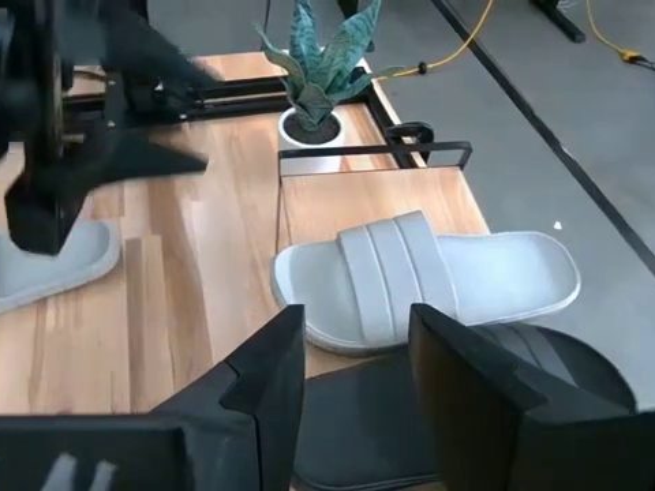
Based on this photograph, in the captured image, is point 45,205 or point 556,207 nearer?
point 45,205

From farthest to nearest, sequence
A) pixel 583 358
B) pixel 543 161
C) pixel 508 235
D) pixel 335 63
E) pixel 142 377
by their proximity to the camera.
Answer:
pixel 543 161, pixel 335 63, pixel 142 377, pixel 508 235, pixel 583 358

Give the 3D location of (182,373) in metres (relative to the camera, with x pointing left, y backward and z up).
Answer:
(0.159, -0.478, -0.139)

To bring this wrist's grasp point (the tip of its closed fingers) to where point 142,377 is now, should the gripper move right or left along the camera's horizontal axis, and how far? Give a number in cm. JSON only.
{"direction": "left", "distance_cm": 20.9}

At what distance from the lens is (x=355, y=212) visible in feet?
1.442

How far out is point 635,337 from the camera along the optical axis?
1.569 metres

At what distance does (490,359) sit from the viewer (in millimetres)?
75

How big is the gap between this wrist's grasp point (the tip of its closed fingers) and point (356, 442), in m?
0.209

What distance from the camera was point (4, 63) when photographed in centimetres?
19.2

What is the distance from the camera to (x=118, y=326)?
19.77 inches

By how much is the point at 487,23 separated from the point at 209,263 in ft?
9.323

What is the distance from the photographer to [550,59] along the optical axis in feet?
8.482

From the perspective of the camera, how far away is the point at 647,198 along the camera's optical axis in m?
1.995

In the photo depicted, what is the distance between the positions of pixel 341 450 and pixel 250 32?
2.552 metres

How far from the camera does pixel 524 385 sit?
0.066 meters

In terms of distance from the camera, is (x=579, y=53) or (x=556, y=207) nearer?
(x=556, y=207)

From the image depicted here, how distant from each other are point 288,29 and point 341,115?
6.524 feet

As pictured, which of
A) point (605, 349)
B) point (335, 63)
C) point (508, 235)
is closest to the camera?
point (508, 235)

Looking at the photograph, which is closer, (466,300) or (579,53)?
(466,300)

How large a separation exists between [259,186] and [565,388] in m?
0.614

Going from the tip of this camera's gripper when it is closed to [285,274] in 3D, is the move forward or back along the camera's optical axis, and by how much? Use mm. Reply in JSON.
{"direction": "forward", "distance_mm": 245}

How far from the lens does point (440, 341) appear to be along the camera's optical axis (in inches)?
3.33

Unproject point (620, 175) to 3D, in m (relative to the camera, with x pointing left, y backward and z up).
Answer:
(-1.362, -2.067, 0.328)

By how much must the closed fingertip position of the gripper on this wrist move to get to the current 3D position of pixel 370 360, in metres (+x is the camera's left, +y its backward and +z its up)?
(-0.024, -0.231, -0.070)

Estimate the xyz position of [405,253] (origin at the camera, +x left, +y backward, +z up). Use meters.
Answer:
(-0.060, -0.339, -0.006)

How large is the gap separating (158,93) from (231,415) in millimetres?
741
